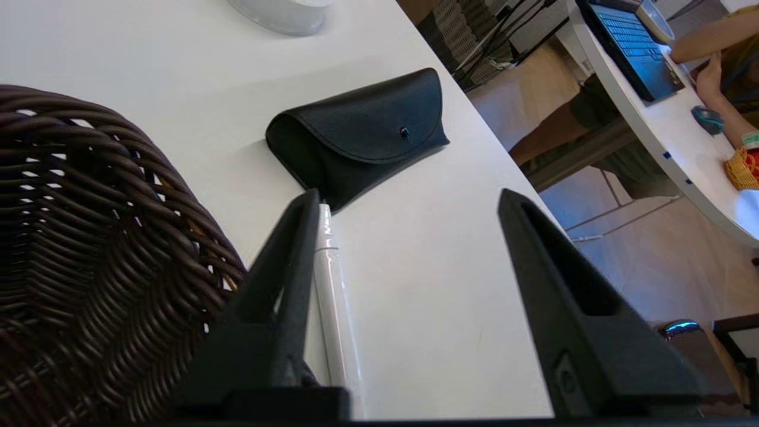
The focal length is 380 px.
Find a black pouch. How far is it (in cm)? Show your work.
Position in the image: (362, 134)
Opposite edges: (347, 92), (375, 185)
Span in the image = sqrt((375 - 347)^2 + (185 - 92)^2) = 97 px
Actual span: about 7.3 cm
Distance = focal length * actual span / span in the image = 380 * 7.3 / 97 = 28.6 cm
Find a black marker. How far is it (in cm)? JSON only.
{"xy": [332, 302], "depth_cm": 24.1}
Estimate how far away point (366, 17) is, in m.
0.411
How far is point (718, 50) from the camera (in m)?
1.043
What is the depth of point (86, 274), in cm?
14.3
